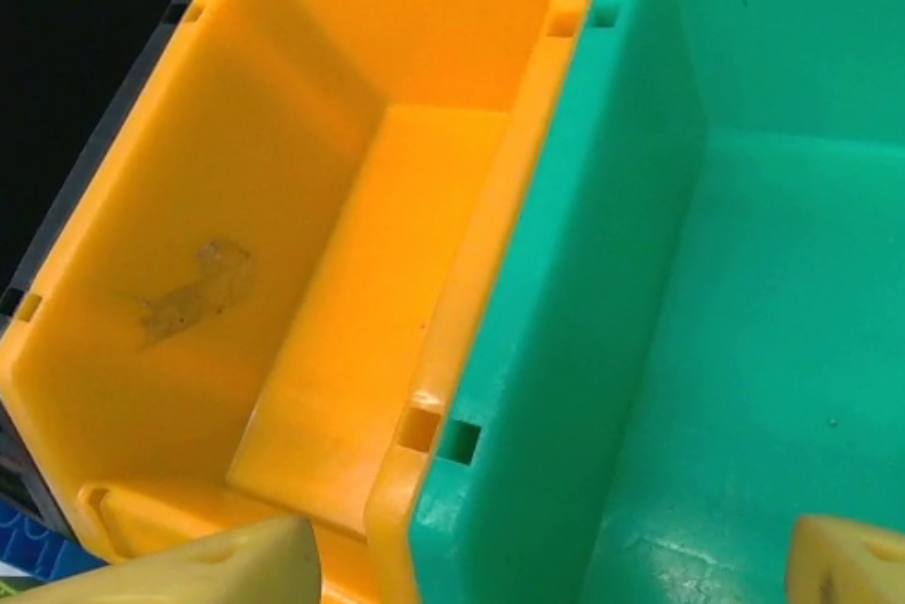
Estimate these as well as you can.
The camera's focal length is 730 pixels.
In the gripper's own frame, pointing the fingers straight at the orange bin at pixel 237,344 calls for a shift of 9.6 cm left and 4.2 cm down.
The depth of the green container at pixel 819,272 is 19.1 cm.
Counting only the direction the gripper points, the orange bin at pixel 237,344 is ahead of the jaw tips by 12.4 cm.
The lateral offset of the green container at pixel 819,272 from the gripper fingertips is 7.1 cm right.
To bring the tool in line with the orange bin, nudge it left.
